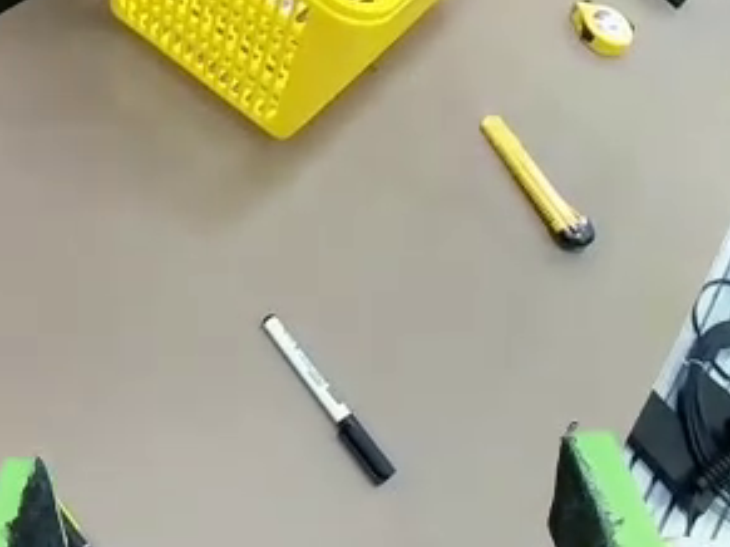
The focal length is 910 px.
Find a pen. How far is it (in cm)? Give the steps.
Location: (347, 425)
Edges: (265, 318), (387, 480)
Size in pixels = sqrt((387 - 265)**2 + (480 - 318)**2) = 203 px
Real size ~ 13.8 cm
Distance from the camera = focal length * real size / size in pixels = 910 * 13.8 / 203 = 61.9 cm
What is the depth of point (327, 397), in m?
0.596
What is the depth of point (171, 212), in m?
0.654
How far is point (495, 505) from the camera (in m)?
0.586
